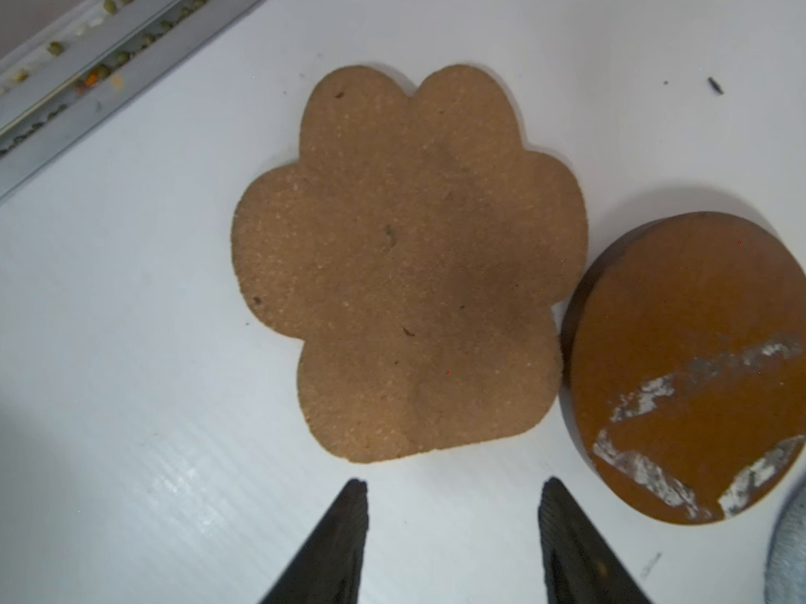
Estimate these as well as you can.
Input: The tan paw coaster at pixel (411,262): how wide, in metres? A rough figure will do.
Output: About 0.12 m.
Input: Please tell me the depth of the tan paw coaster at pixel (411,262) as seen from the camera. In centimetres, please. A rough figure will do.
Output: About 12 cm.
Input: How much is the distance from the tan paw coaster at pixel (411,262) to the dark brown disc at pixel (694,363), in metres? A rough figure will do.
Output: About 0.11 m.
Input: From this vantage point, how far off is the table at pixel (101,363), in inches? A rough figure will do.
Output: About 4 in.
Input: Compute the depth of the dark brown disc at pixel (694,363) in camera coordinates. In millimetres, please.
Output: About 138 mm.
